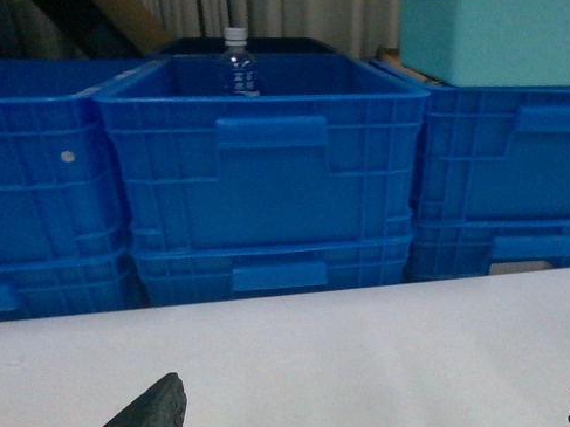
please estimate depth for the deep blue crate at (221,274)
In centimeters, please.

Around 52.1 cm.

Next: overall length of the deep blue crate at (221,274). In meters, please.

Around 0.296 m.

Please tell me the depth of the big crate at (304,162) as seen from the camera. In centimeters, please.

Around 47.5 cm.

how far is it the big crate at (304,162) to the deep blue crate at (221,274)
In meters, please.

Around 0.154 m.

